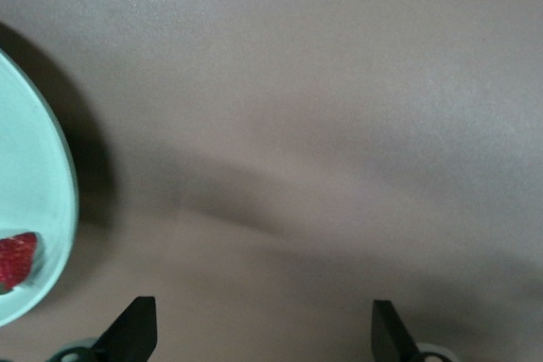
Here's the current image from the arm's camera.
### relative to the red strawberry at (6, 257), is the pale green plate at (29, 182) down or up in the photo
up

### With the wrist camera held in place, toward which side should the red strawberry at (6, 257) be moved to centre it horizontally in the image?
right

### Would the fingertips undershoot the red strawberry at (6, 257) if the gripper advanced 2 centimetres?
yes

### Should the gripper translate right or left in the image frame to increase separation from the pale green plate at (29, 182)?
right

